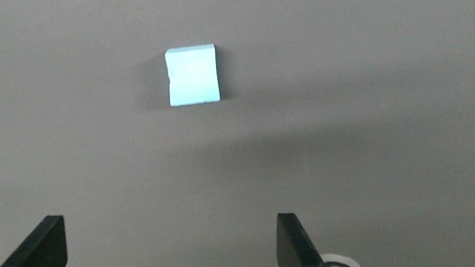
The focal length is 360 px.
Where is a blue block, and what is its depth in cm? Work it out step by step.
Location: (191, 64)
Edges: (169, 77), (216, 72)
Apparent span = √((216 - 169)² + (77 - 72)²) = 47 px
True span ≈ 5.3 cm
Depth = focal length · true span / apparent span = 360 · 5.3 / 47 = 40.6 cm
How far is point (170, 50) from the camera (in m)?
0.466
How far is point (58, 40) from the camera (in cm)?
46.7
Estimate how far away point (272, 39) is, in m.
0.465
